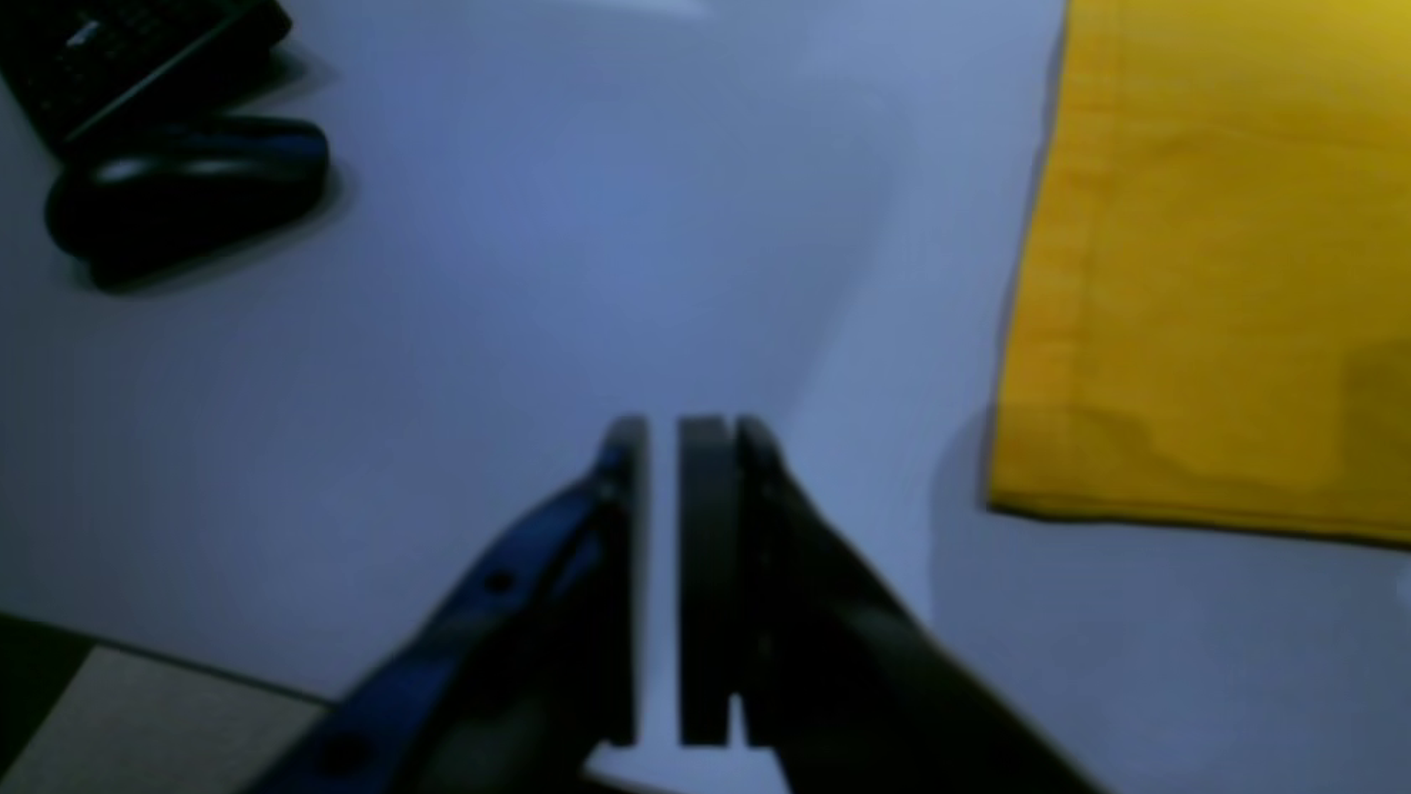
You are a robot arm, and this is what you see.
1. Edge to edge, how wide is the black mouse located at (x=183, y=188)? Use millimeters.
52 mm.
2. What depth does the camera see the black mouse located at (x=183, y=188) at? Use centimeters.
30.7 cm.
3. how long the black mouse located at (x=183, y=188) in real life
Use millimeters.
113 mm.
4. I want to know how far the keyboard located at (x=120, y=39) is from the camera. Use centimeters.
39.1 cm.
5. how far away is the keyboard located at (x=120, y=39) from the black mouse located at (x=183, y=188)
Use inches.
6.5 in.
